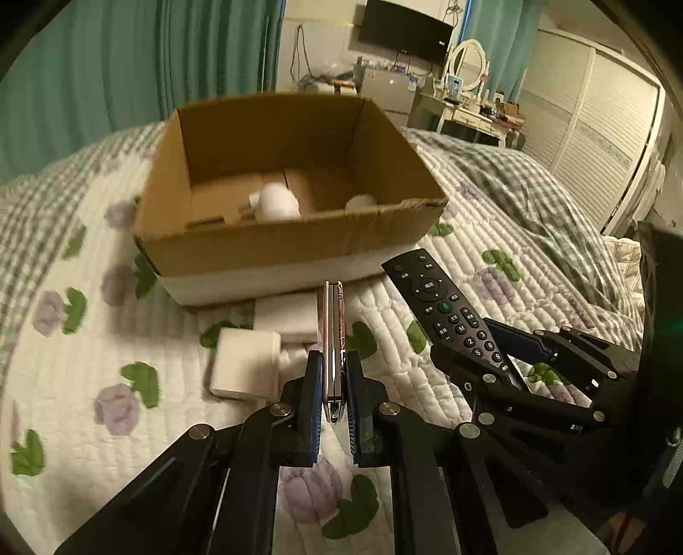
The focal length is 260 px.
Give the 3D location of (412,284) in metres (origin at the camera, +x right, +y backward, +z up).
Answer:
(0.058, -0.184, 0.005)

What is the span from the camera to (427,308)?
0.171 metres

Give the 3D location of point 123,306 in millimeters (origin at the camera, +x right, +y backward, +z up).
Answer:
(-182, -177, -13)

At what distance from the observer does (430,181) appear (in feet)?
0.623

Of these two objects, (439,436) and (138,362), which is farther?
(138,362)

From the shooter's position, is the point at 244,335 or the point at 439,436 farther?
the point at 244,335

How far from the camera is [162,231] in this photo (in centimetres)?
16.1

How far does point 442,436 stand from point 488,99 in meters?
2.688

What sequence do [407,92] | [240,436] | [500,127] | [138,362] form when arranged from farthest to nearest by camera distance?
[500,127] > [407,92] > [138,362] > [240,436]

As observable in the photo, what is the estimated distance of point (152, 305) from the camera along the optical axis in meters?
0.192

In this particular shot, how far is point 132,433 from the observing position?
0.395 feet

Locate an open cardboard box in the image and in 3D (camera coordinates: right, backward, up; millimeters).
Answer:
(294, 247), at (-23, -164, 28)

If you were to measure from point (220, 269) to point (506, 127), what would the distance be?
2431 mm

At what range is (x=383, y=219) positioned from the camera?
0.165m

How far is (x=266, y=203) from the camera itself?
0.227 meters

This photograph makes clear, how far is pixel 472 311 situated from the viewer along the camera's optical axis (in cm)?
16.5

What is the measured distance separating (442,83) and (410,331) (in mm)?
2171

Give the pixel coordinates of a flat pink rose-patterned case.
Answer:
(332, 337)

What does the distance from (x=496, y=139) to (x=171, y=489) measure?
100.25 inches
